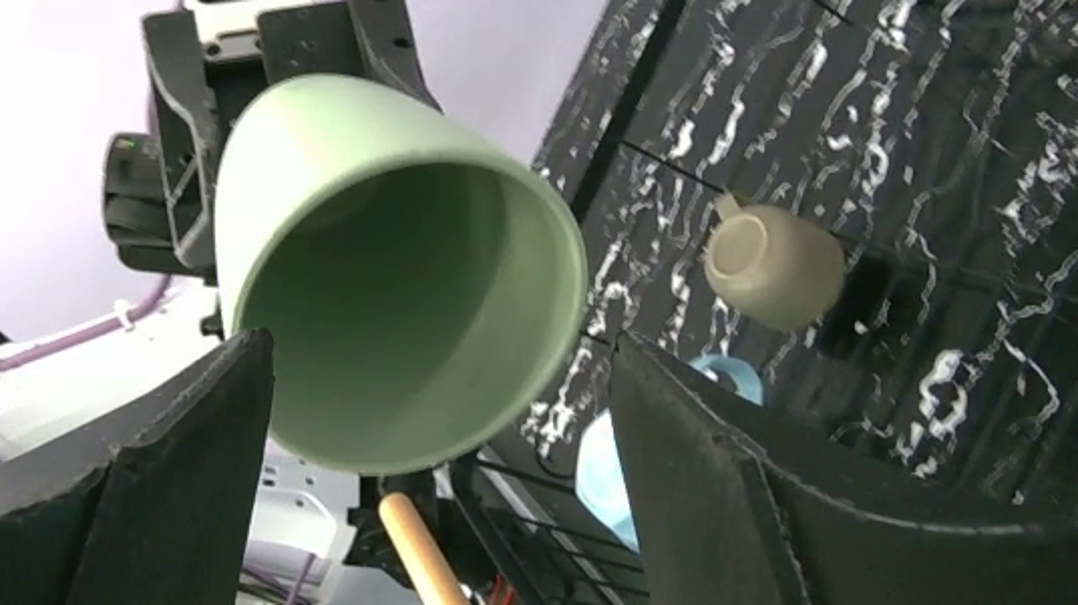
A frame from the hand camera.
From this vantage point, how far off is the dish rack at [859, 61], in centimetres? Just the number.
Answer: 52.3
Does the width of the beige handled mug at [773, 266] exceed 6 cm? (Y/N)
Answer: Y
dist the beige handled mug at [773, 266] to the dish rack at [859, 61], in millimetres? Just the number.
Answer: 195
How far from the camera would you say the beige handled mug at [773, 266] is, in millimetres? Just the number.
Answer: 423
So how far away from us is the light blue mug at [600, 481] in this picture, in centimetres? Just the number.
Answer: 38.5
